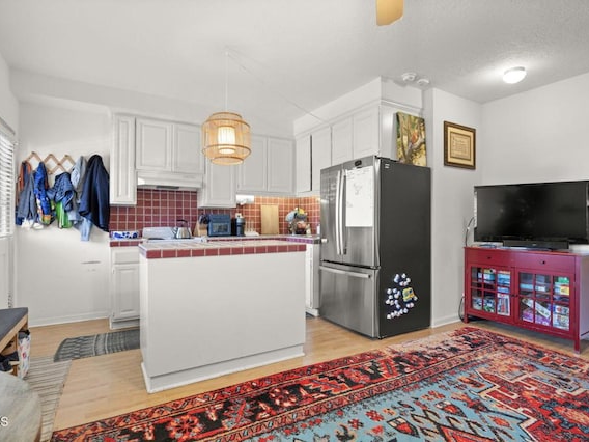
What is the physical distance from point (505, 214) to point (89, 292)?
4.83 metres

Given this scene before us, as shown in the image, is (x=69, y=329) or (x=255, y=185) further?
(x=255, y=185)

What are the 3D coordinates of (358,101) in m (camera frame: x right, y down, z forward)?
(0.73, -1.37, 3.83)

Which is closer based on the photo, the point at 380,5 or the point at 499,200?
the point at 380,5

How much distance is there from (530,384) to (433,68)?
285 cm

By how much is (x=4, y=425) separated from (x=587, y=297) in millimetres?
4122

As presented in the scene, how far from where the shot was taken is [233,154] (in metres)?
2.67

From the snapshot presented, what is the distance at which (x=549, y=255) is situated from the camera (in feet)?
10.4

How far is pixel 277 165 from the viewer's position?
4.93m

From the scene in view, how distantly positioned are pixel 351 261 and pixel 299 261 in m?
0.97

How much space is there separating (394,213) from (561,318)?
5.85 feet

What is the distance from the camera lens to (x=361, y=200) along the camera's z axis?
3427 mm

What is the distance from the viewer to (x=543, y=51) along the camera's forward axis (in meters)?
2.93

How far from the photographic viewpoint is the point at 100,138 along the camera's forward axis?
407cm

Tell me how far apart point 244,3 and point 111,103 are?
2268 millimetres

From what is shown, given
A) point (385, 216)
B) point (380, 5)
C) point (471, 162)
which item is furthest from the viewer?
point (471, 162)

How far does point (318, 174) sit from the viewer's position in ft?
14.8

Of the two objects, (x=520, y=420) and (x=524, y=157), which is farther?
(x=524, y=157)

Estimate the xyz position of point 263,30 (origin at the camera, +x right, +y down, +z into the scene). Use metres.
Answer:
(-0.24, -1.52, 2.69)

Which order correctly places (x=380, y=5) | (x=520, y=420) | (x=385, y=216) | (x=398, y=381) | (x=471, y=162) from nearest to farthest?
(x=380, y=5) → (x=520, y=420) → (x=398, y=381) → (x=385, y=216) → (x=471, y=162)

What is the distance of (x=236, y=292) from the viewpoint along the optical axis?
2500 mm

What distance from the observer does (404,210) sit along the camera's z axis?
3.47 m

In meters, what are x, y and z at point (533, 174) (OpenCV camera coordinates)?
(2.70, -0.52, 3.78)
